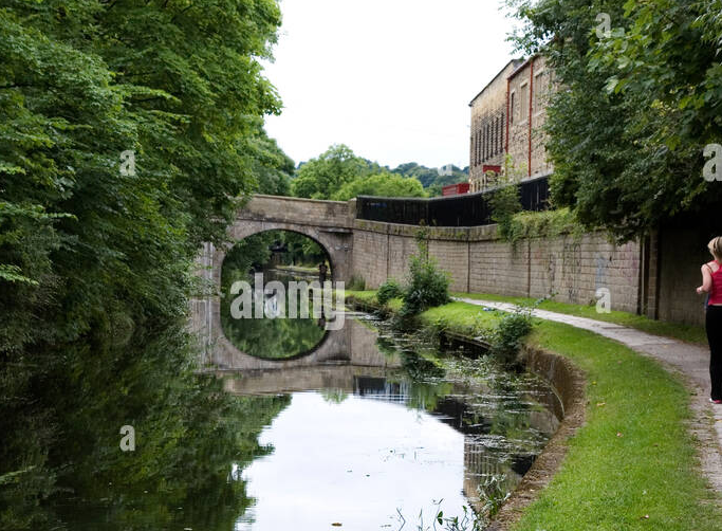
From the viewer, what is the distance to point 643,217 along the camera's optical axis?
58.0 ft

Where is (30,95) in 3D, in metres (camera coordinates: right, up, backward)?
(-4.82, 2.47, -15.87)

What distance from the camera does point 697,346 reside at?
16387mm

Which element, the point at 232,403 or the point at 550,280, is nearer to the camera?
the point at 232,403

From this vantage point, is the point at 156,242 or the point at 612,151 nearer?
the point at 612,151

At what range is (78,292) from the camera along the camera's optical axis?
1989 cm

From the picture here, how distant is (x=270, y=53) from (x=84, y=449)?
2040 centimetres

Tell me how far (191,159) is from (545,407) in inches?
454

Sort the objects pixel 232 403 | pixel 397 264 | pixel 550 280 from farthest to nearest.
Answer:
pixel 397 264 > pixel 550 280 > pixel 232 403

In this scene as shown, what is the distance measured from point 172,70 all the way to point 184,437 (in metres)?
10.7

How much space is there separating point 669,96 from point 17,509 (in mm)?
7189

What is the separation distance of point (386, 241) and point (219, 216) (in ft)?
57.3

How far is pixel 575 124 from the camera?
18.4 meters

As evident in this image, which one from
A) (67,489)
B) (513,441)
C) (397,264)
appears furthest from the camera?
(397,264)

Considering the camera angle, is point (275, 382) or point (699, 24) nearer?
point (699, 24)

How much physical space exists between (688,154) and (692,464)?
7.48m

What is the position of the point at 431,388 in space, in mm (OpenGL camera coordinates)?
(1074, -1879, -16655)

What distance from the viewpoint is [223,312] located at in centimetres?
4545

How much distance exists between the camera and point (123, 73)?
20.5 m

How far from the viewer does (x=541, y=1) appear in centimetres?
1915

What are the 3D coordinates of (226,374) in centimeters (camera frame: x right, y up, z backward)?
(-237, -193, -1909)

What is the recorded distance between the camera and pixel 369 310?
3973 cm

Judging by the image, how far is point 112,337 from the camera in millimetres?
23882
